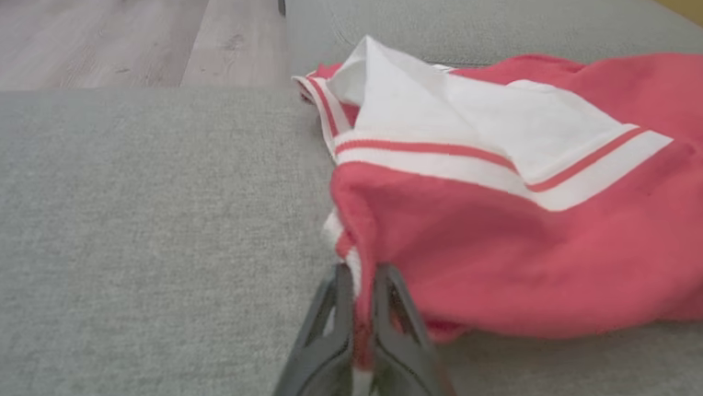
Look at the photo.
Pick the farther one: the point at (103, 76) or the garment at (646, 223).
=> The point at (103, 76) is further.
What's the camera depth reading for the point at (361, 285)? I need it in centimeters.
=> It's about 9.7 centimetres away.
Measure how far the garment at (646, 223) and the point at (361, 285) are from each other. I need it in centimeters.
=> That's roughly 10.3 centimetres.
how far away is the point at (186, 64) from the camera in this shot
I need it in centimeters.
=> 120.0 centimetres.
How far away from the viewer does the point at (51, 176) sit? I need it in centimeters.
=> I'd say 17.5 centimetres.
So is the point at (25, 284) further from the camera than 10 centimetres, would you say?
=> Yep
